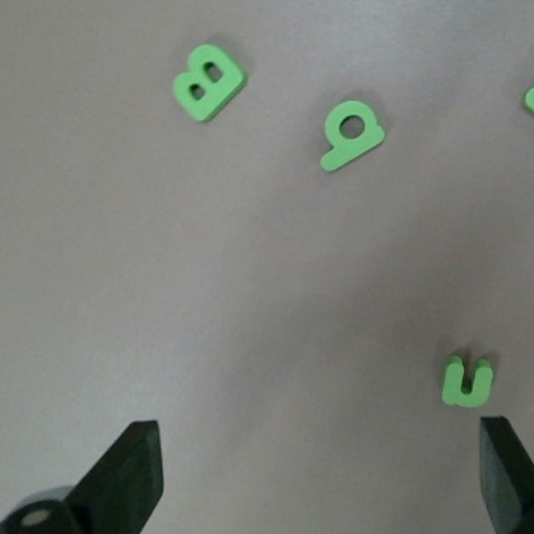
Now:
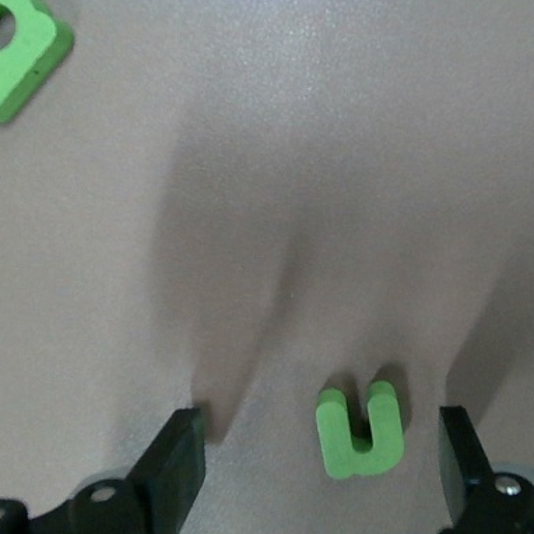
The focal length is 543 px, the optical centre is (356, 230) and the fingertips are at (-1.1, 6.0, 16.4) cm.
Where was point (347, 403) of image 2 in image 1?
[463, 365]
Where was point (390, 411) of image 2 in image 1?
[487, 376]
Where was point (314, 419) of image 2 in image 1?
[442, 369]
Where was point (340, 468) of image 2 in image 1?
[450, 399]
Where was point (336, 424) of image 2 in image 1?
[454, 375]
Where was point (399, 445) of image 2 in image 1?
[487, 393]
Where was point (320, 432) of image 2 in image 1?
[445, 377]
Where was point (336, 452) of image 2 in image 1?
[450, 390]
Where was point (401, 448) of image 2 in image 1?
[487, 397]
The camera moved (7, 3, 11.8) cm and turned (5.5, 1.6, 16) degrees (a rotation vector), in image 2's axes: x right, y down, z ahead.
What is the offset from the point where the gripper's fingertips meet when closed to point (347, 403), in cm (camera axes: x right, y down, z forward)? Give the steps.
Match in image 1: (463, 365)
Lens distortion: small
Without the rotation = (463, 365) rotated by (-5.5, -1.6, -16) degrees = (491, 386)
Disparity in x = 491 − 347 = 144 px
Pixels from centre = 491 − 356 = 135 px
Depth = (focal length × move right − pixels from centre × move ahead) / disparity = (543 × 7 − 135 × 11.8) / 144 = (3801 − 1593) / 144 = 2208 / 144 = 15.3 cm
Right of the camera = (x − centre x) × depth / focal length = (347 − 356) × 15.3 / 543 = -0.3 cm
Down from the camera = (y − centre y) × depth / focal length = (403 − 230) × 15.3 / 543 = 4.9 cm
Offset = (right, down, depth) − fingertips = (-0.3, 4.9, 15.3) − (-1.1, 6.0, 16.4) = (0.8, -1.1, -1.1) cm
Between the fingers? maybe
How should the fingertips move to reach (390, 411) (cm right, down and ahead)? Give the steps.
Match in image 1: (487, 376)
Lens distortion: small
Without the rotation = (487, 376) rotated by (-5.5, -1.6, -16) degrees = (518, 390)
Disparity in x = 518 − 390 = 128 px
Pixels from centre = 518 − 356 = 162 px
Depth = (focal length × move right − pixels from centre × move ahead) / disparity = (543 × 7 − 162 × 11.8) / 128 = (3801 − 1911.6) / 128 = 1889.4 / 128 = 14.8 cm
Right of the camera = (x − centre x) × depth / focal length = (390 − 356) × 14.8 / 543 = 0.9 cm
Down from the camera = (y − centre y) × depth / focal length = (411 − 230) × 14.8 / 543 = 4.9 cm
Offset = (right, down, depth) − fingertips = (0.9, 4.9, 14.8) − (-1.1, 6.0, 16.4) = (2.0, -1.1, -1.6) cm
Between the fingers? maybe
